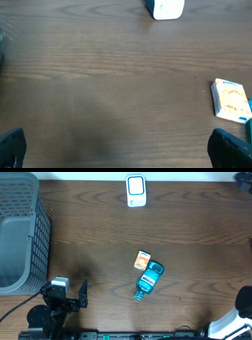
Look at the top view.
Prompt: Can you estimate how wide the small orange box at 231,101 actually is (inches)? Return JSON.
Response: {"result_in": 2.3}

Prompt: How far does the camera sit from the small orange box at 231,101 (inches)? Return JSON.
Response: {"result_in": 13.2}

